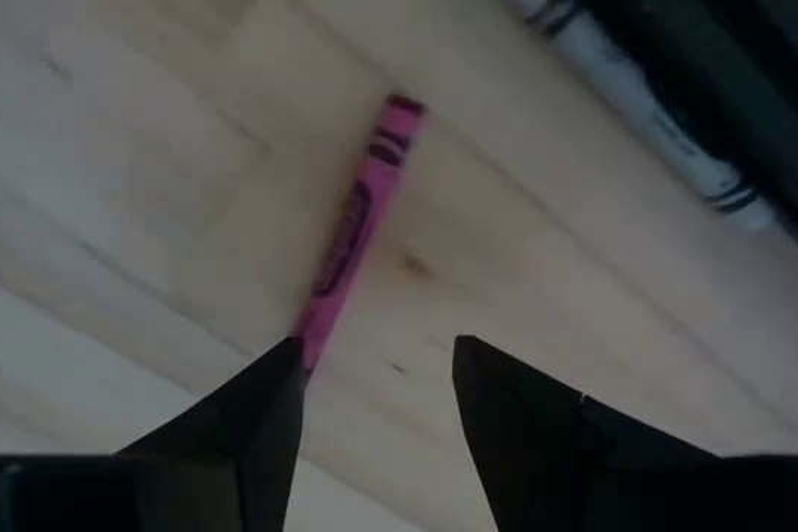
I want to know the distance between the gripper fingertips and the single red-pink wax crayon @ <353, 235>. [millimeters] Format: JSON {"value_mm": 30}
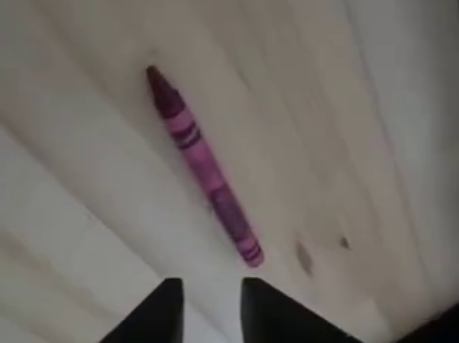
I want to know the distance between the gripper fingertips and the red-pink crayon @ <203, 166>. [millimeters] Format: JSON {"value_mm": 56}
